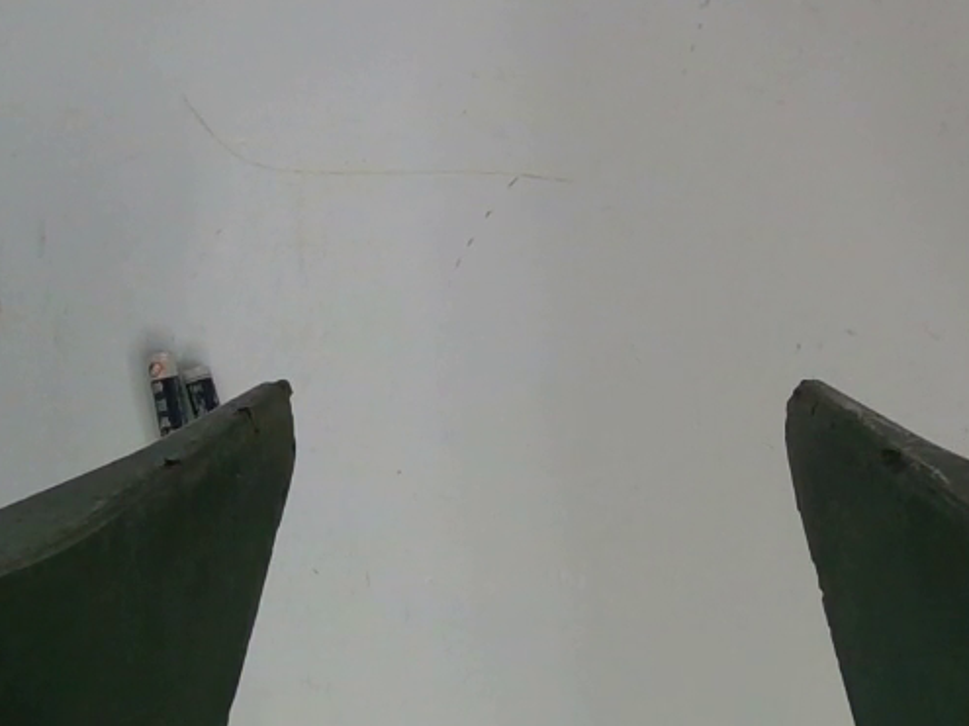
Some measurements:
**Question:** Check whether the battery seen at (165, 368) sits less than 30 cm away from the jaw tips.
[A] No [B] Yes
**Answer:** [B]

